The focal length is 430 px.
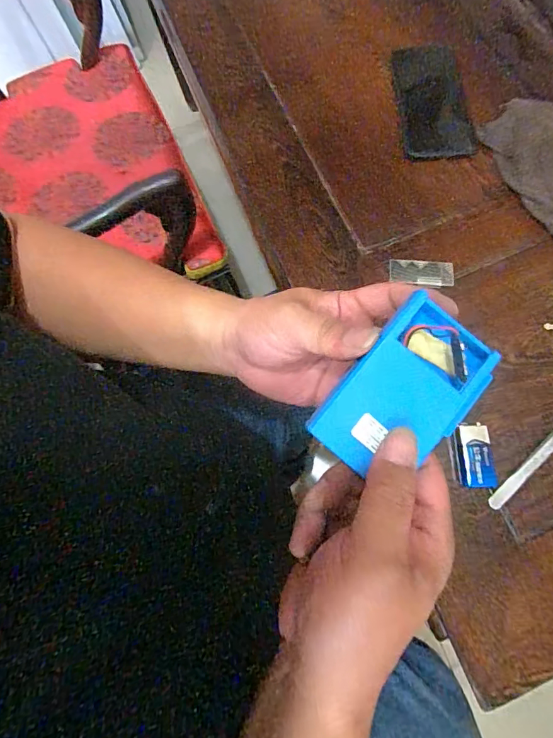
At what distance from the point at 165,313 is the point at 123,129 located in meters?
0.678

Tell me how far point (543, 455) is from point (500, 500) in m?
0.050

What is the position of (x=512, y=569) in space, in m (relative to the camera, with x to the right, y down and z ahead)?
(0.178, 0.144, 0.335)

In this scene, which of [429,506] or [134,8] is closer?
[429,506]

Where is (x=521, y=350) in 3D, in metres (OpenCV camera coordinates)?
(0.220, -0.019, 0.370)

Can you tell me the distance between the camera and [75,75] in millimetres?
827

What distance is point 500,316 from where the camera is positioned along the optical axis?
0.380 metres

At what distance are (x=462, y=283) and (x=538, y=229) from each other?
98mm

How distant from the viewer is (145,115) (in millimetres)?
813

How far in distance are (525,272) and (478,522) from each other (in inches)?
8.96

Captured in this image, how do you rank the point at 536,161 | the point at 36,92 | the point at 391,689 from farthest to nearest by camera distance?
the point at 36,92, the point at 391,689, the point at 536,161

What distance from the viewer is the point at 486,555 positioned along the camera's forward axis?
33.9 centimetres

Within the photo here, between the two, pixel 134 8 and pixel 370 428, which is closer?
pixel 370 428

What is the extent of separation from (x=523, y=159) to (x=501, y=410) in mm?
254

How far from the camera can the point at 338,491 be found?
0.255 metres

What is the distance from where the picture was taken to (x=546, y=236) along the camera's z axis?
1.268 feet

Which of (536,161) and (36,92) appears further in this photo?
(36,92)

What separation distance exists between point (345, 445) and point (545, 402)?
0.226m

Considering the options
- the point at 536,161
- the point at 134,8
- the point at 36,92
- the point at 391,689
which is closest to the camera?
the point at 536,161

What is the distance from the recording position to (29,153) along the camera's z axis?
0.814 meters

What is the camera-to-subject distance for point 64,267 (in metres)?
0.340

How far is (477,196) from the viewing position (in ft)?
1.332

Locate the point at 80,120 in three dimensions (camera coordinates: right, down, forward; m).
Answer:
(-0.382, -0.499, 0.830)
